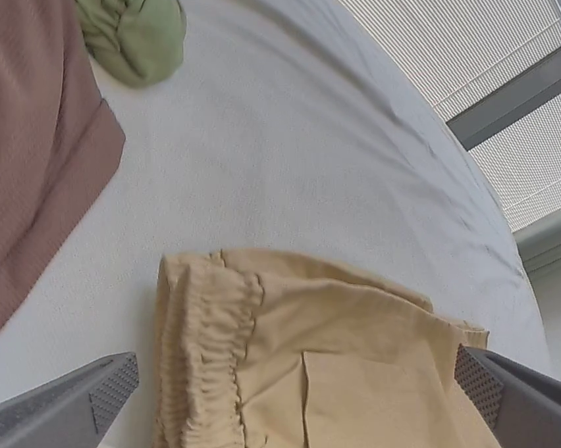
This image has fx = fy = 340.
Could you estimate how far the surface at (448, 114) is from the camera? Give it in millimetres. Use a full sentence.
Along the camera's viewing axis, the surface at (448, 114) is 1333 millimetres out.

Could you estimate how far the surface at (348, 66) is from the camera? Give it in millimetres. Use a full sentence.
Along the camera's viewing axis, the surface at (348, 66) is 515 millimetres out.

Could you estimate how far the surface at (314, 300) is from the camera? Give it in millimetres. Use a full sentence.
Along the camera's viewing axis, the surface at (314, 300) is 169 millimetres out.

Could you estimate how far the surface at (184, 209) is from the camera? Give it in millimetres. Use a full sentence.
Along the camera's viewing axis, the surface at (184, 209) is 203 millimetres out.

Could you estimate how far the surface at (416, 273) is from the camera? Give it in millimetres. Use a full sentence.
Along the camera's viewing axis, the surface at (416, 273) is 389 millimetres out.

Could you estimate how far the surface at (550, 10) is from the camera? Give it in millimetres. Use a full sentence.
Along the camera's viewing axis, the surface at (550, 10) is 915 millimetres out.

